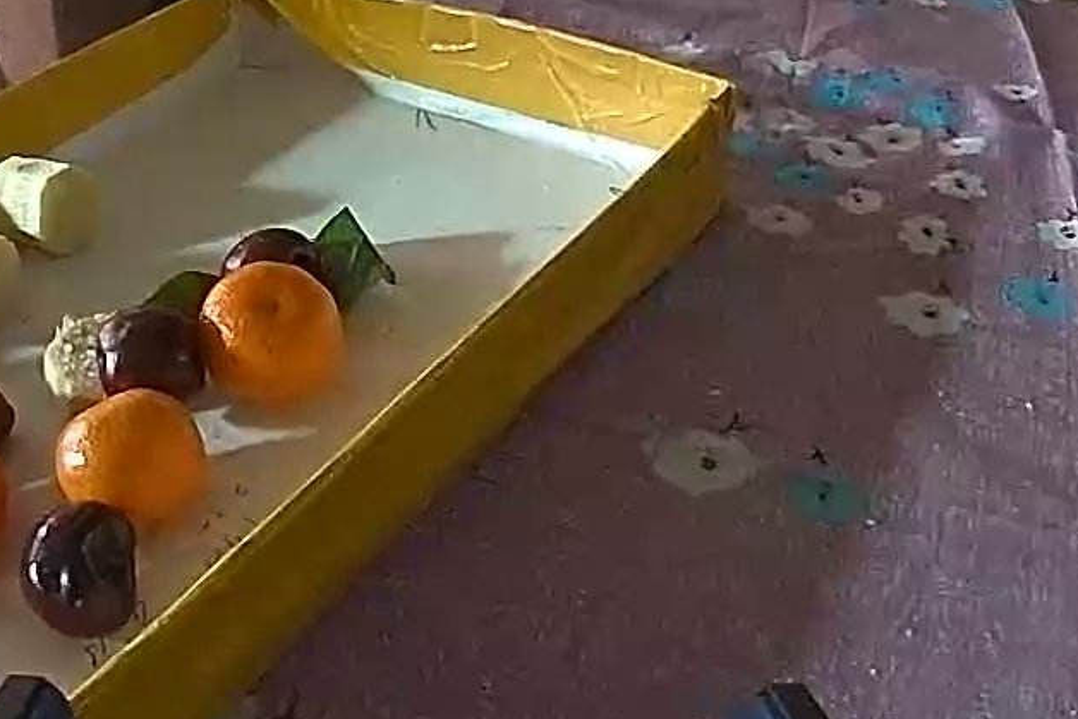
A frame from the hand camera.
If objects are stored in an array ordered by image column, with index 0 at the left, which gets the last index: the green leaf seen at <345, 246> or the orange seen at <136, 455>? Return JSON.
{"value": "the green leaf"}
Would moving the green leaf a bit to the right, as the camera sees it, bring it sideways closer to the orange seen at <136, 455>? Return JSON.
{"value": "no"}
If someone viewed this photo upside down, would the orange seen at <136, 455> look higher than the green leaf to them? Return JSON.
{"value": "yes"}
